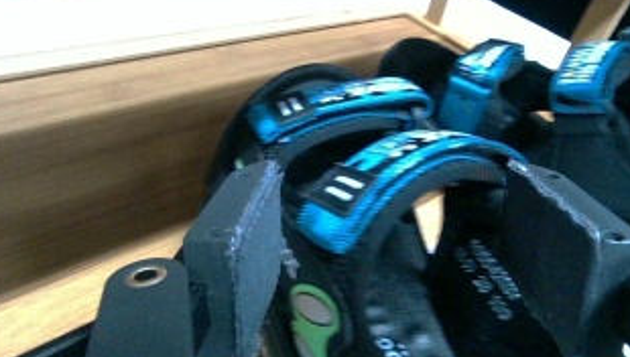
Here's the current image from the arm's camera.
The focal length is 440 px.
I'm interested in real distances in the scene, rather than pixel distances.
1. How far is point (173, 218) located from point (545, 55)?
37.9 cm
2. How far is point (283, 21) located from point (543, 226)?
31.3 cm
3. How far is point (612, 234) located from point (218, 53)?
27.8 cm
4. Point (96, 236) is less than 33 cm from camera, true? Answer yes or no.
yes
5. Looking at this photo, is point (612, 234) farther from the camera than point (545, 55)? Answer yes or no.
no
6. What's the camera's distance to point (173, 218)?
19.4 cm
7. Along the viewing direction, how far away is point (543, 226)?
8.1 cm
